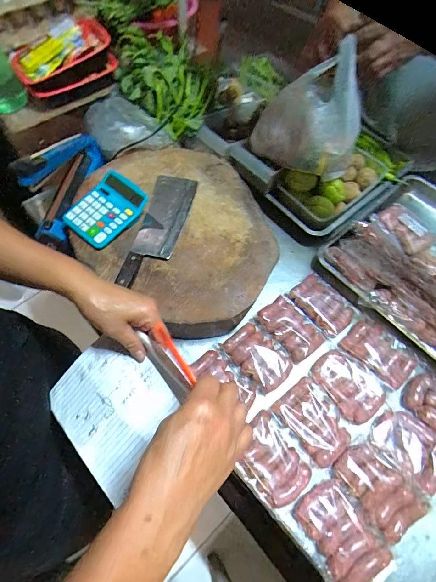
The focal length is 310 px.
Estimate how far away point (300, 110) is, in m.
0.584
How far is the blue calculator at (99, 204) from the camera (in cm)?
63.2
